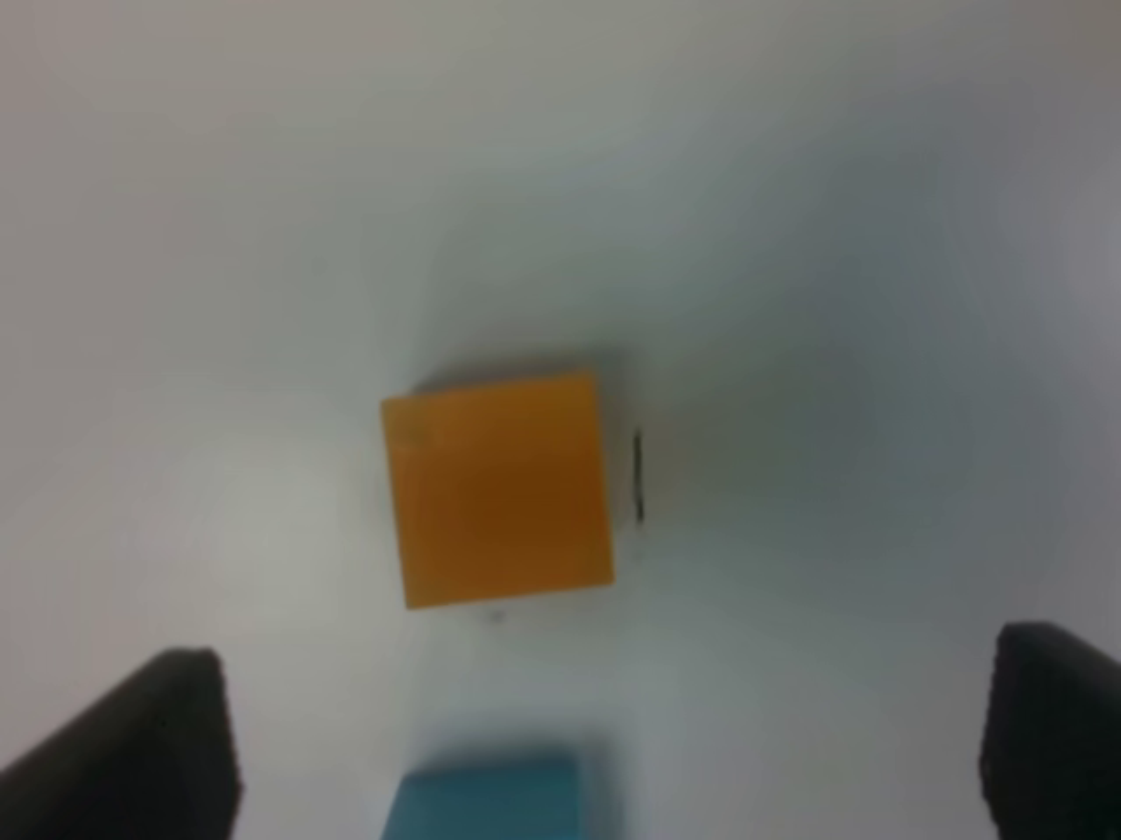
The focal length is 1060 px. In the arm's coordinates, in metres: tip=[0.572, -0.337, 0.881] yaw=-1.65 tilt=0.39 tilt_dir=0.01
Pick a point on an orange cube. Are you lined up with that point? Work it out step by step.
Orange cube: at (503, 489)
Going straight down, the gripper lands at: (577, 580)
Offset right in the image ≈ -0.013 m
Offset up in the image ≈ 0.017 m
Image right, in the arm's axes = (cos(yaw), sin(yaw)) = (cos(-1.65), sin(-1.65)) = (-0.079, -0.997)
Image up, in the arm's axes = (-sin(yaw), cos(yaw)) = (0.997, -0.079)
Move = offset right × image right + offset up × image up = -0.013 × (-0.079, -0.997) + 0.017 × (0.997, -0.079) = (0.018, 0.012) m
Goal = tip + move = (0.572, -0.337) + (0.018, 0.012) = (0.590, -0.325) m
Length of the move = √(0.018² + 0.012²) = 0.022 m
Lined up (within 0.02 m)? 0.022 ≥ 0.02, so no
